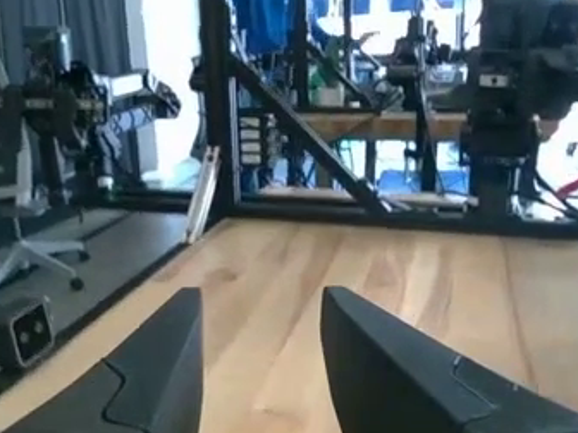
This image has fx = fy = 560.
Between the spot at 122,35 and the spot at 425,98, the object deeper in the scene is the spot at 122,35.
Of the spot at 183,272 and the spot at 95,30, the camera is closer to the spot at 183,272.
The Euclidean distance from the spot at 122,35 to the spot at 79,332 measures 3529 mm.
Between the spot at 79,332 and the spot at 494,408, the one closer to the camera is the spot at 494,408.
